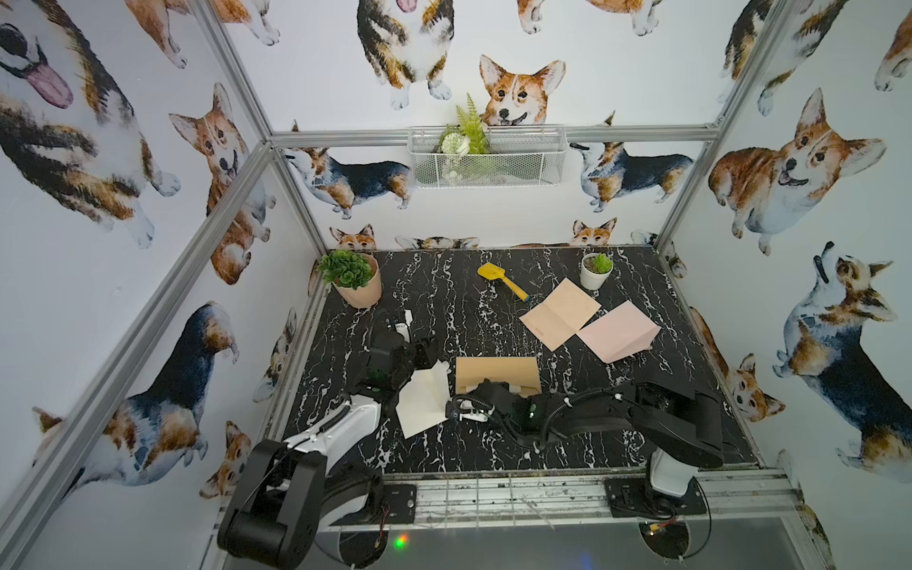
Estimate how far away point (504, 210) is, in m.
1.166
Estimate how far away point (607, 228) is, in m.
1.232
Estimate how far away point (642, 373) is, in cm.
50.6
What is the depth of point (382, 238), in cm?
124.8
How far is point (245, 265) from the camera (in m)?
0.842
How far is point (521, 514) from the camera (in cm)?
74.4
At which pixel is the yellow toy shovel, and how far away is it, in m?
(491, 272), 1.151 m
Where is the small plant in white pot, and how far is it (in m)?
(595, 267), 1.061 m
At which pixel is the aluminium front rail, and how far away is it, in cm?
(496, 501), 76.6 cm
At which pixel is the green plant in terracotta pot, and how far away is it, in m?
(355, 277), 0.960 m
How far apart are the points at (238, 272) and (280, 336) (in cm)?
25.9
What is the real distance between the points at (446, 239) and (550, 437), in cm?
78.4
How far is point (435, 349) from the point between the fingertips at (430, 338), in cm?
5.3
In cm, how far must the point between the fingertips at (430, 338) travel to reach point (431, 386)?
13.9
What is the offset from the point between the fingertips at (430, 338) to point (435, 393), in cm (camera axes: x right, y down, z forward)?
1.3, 14.1, 1.1
